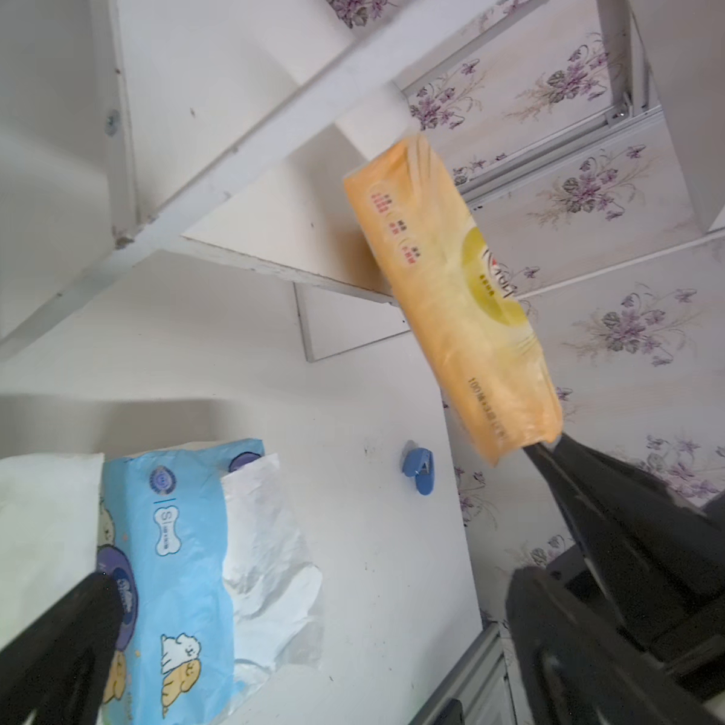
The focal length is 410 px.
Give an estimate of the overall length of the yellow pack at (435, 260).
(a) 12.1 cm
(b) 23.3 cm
a
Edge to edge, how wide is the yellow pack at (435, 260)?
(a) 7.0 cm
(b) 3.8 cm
b
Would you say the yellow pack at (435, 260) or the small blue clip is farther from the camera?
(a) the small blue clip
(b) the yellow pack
a
